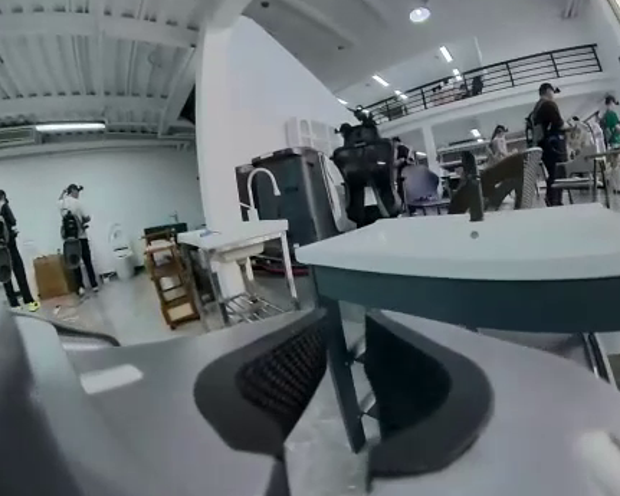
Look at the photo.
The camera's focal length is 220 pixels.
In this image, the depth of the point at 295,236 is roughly 174cm.
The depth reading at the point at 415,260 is 31cm.
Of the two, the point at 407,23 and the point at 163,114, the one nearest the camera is the point at 163,114.
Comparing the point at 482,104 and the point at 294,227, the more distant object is the point at 482,104.
